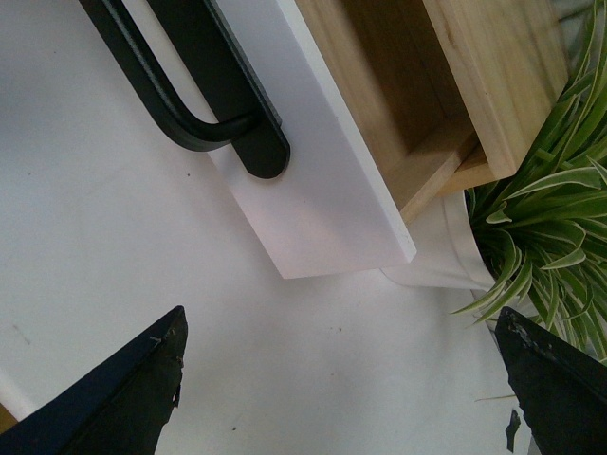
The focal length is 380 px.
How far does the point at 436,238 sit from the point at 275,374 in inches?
7.58

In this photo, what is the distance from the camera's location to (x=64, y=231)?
24.0 cm

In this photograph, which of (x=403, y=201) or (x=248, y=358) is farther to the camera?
(x=248, y=358)

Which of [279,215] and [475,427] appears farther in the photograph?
[475,427]

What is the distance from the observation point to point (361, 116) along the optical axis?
9.99 inches

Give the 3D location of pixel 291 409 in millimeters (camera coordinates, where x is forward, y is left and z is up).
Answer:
(331, 11, -156)

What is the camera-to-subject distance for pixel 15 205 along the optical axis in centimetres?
22.5

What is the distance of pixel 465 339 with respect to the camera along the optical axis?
546 mm

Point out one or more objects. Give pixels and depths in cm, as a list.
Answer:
- striped-leaf plant (550, 218): 30.6 cm
- white pot (446, 257): 35.8 cm

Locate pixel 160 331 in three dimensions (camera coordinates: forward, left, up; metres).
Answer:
(0.089, 0.034, -0.024)

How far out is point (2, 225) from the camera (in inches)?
8.64

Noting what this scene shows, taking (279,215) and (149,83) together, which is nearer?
(149,83)

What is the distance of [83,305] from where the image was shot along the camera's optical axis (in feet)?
0.79

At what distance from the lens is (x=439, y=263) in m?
0.37

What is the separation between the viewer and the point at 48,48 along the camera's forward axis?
0.25 metres

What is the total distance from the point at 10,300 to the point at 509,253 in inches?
13.15

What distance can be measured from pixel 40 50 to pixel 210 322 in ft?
0.73

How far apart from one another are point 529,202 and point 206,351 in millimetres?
300
